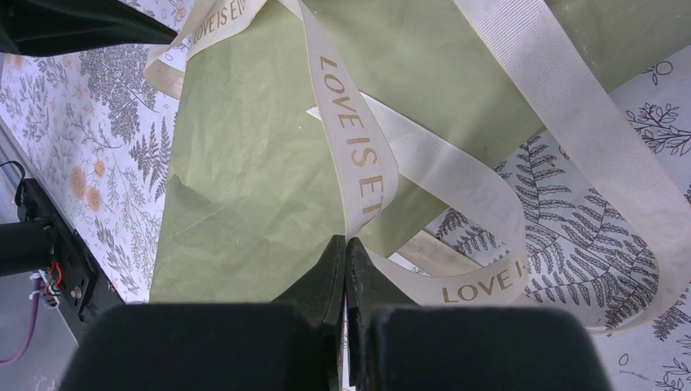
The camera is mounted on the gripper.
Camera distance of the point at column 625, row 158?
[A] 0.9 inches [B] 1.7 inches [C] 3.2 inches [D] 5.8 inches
[D]
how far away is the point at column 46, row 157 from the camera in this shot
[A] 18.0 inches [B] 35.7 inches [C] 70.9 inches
[A]
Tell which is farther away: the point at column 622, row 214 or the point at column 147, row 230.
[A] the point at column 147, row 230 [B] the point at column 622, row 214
[A]
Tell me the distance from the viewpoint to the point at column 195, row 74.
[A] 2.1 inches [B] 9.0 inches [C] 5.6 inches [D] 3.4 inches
[B]
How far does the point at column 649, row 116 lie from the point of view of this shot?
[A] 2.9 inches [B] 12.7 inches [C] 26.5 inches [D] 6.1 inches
[D]
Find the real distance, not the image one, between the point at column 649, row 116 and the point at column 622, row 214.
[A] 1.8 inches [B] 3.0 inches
[A]
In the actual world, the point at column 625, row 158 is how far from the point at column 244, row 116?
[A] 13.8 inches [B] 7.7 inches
[B]
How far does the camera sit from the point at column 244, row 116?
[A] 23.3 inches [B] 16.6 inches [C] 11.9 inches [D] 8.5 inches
[D]
